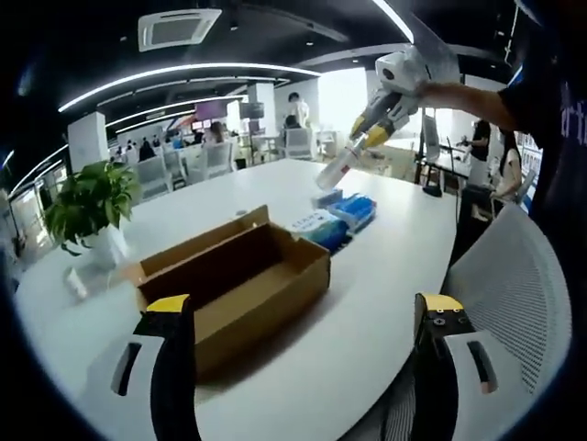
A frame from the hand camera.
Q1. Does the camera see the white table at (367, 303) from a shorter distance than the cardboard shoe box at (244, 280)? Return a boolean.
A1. True

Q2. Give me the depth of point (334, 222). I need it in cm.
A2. 42.9 centimetres

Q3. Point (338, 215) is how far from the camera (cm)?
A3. 50.2 centimetres

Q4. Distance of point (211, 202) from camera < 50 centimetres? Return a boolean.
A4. False

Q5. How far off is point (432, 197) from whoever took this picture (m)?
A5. 0.675 metres

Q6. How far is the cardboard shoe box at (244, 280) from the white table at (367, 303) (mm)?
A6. 235 millimetres

